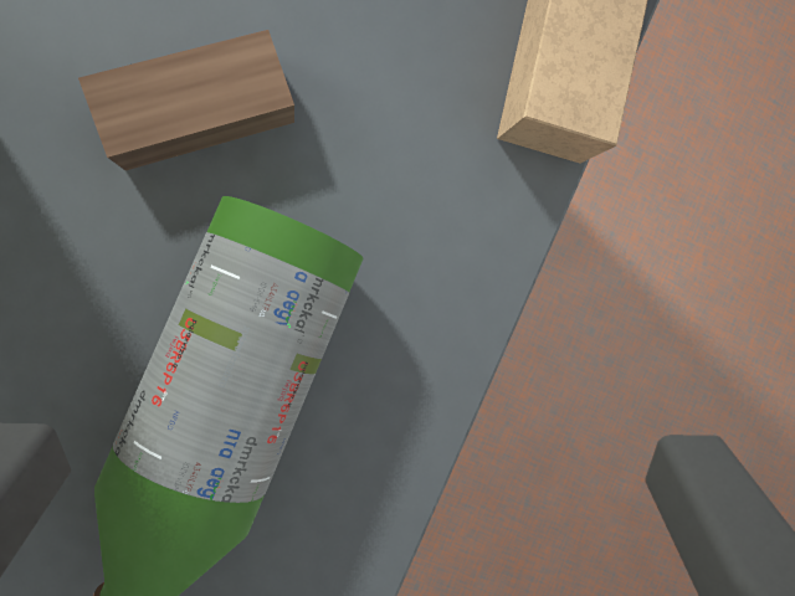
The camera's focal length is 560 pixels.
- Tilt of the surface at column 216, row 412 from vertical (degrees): 87°
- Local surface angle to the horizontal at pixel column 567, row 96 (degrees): 0°
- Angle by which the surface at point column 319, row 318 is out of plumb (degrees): 42°
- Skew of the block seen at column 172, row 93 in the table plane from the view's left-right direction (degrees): 19°
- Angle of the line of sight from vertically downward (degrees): 10°
